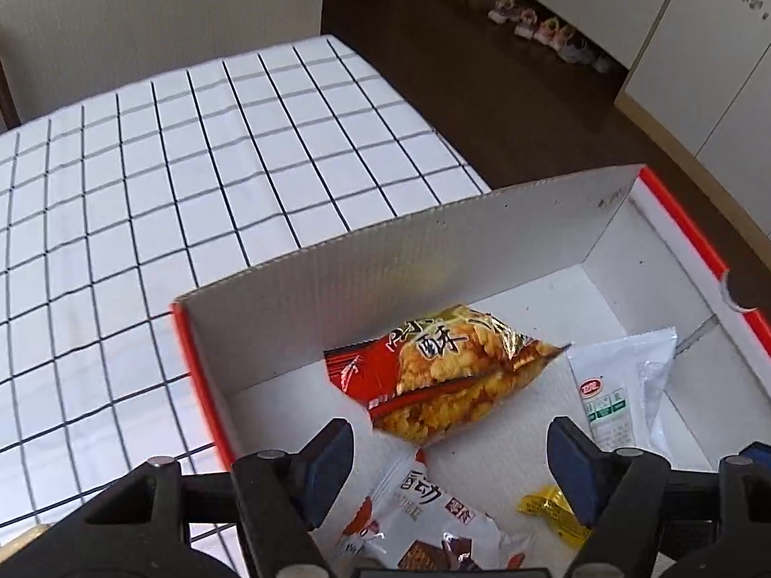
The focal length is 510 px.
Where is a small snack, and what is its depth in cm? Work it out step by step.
Location: (439, 372)
Edges: (428, 318), (465, 421)
Size in pixels = sqrt((465 - 428)^2 + (421 - 318)^2) = 109 px
Actual size: about 5.0 cm
Distance from the camera = focal length * actual size / size in pixels = 510 * 5.0 / 109 = 23.4 cm
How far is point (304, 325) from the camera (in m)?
0.25
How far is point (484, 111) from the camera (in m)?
1.63
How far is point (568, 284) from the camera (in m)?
0.35
